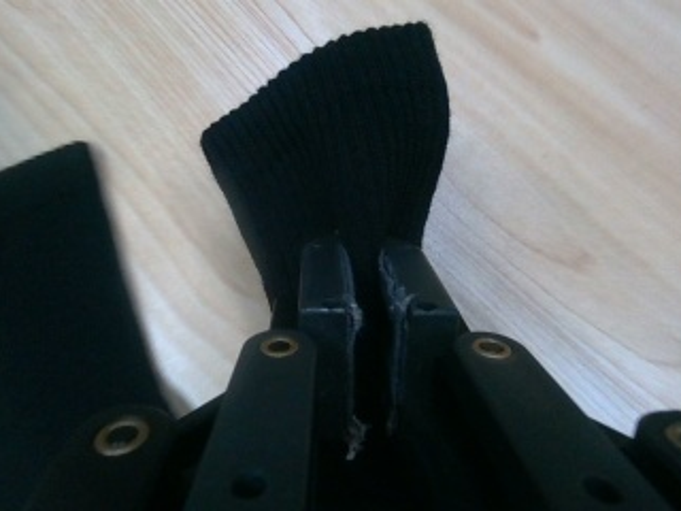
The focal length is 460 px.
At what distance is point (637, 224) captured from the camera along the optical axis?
16.8 centimetres

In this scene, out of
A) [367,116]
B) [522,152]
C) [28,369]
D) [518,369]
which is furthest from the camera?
[522,152]

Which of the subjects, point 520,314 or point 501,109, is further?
point 501,109

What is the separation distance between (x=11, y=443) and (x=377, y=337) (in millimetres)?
124

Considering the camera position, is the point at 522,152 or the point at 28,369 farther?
the point at 522,152

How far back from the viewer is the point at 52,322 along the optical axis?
0.145 meters

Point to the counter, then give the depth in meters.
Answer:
(607, 160), 0.175 meters

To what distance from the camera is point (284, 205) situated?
0.115 meters

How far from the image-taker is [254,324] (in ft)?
0.498

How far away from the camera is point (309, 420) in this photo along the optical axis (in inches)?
2.25

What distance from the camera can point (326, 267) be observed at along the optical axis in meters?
0.090

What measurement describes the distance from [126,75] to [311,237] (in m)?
0.123

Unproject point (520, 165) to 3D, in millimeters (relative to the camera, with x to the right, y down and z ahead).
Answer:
(66, -33, 173)

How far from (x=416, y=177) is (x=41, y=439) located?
0.135m

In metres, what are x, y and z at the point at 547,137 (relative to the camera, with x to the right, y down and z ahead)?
(0.077, -0.044, 0.177)

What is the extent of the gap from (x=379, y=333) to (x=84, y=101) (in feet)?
0.512

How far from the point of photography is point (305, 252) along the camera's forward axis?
96 mm

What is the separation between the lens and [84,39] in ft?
0.600

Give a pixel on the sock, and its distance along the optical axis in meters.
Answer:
(341,137), 0.111 meters
